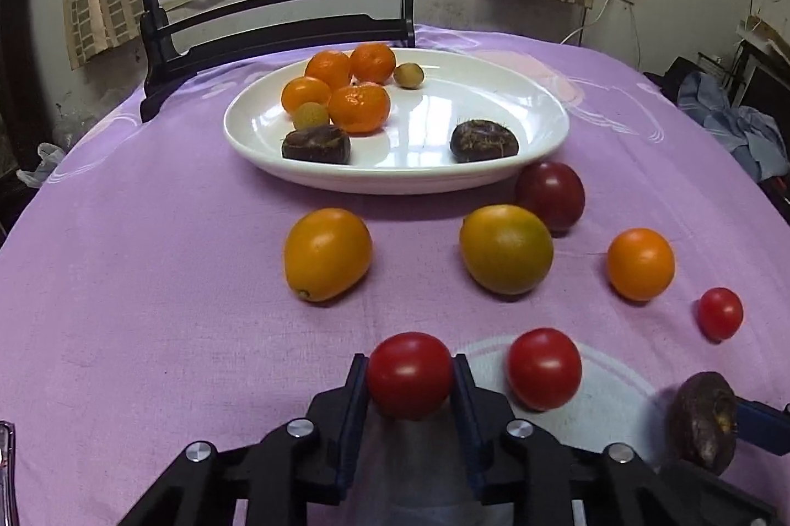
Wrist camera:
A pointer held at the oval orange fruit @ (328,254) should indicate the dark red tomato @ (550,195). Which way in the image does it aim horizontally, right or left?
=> right
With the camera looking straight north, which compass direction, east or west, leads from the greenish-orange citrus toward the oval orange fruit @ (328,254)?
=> west
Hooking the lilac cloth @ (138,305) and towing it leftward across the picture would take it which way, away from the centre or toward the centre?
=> away from the centre
